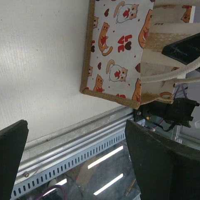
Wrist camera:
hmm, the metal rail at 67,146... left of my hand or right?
left
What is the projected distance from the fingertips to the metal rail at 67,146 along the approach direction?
~9.7 cm
